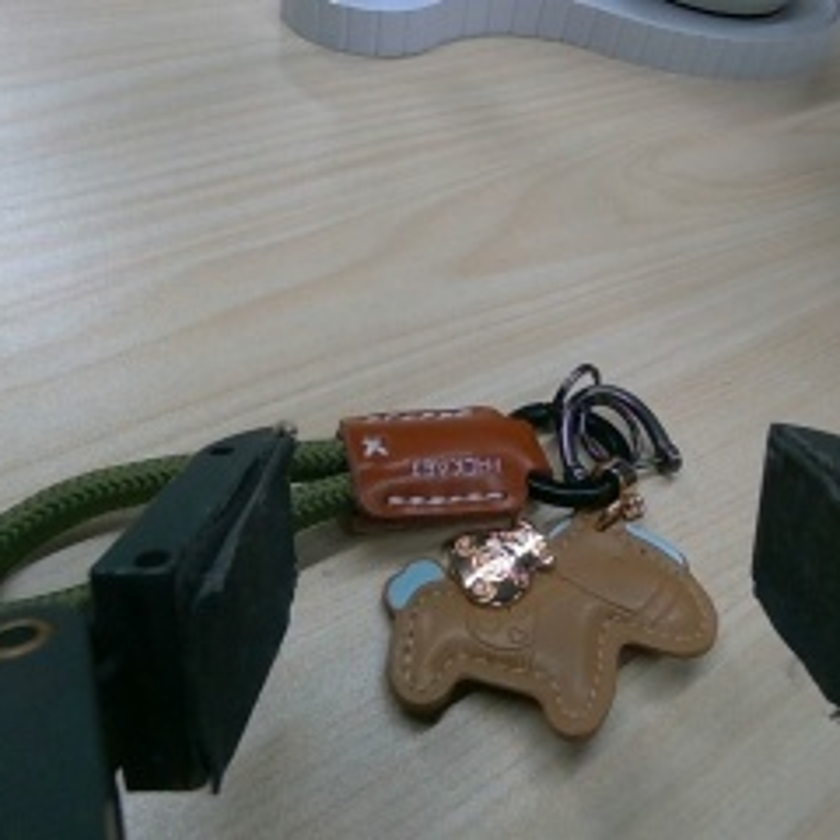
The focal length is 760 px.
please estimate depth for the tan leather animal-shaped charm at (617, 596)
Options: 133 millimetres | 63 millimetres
133 millimetres

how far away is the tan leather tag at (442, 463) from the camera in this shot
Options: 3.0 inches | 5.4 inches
5.4 inches

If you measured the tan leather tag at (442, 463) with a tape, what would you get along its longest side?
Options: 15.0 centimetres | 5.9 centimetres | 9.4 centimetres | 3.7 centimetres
3.7 centimetres

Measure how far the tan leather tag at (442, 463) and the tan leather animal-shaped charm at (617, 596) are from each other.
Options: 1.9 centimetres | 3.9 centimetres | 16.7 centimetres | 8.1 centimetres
3.9 centimetres

